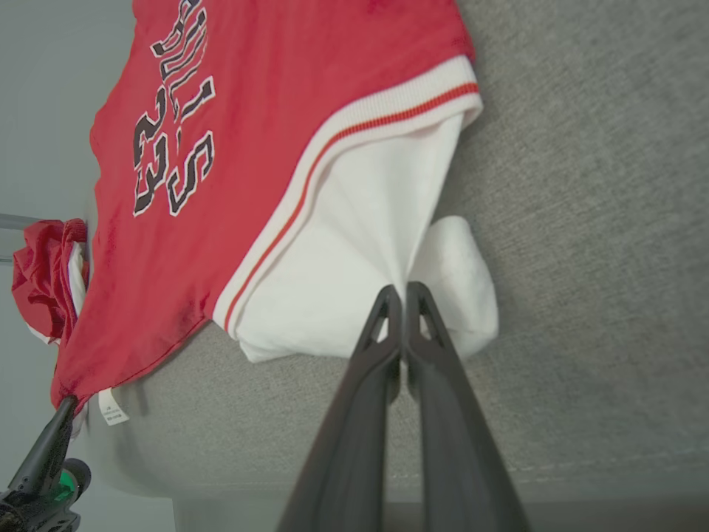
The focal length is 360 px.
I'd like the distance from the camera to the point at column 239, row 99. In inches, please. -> 7.2 in.
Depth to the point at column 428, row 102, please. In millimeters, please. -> 97 mm.
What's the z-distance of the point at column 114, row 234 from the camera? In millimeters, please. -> 341 mm.
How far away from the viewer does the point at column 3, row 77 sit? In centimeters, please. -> 72.1 cm.
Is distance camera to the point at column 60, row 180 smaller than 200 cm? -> Yes.
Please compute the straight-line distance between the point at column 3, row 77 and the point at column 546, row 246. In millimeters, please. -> 1020 mm.
